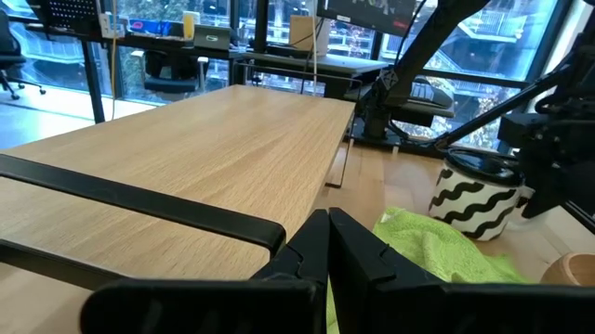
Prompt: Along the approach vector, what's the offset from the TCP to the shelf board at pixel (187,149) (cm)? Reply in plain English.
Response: Depth-wise, along the approach, the shelf board at pixel (187,149) lies in front of the fingers by 11.3 centimetres.

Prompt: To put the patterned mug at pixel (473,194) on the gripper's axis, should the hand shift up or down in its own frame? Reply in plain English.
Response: For pointing at the patterned mug at pixel (473,194), the required vertical shift in the gripper frame is down.

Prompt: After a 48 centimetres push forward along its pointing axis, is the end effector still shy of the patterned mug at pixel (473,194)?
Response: No

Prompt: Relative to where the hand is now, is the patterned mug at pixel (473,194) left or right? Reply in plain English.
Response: To grasp the patterned mug at pixel (473,194), the jaws have to slide right.

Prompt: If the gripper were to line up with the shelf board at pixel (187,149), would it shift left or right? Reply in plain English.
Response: From the hand's current position, the shelf board at pixel (187,149) is to the left.

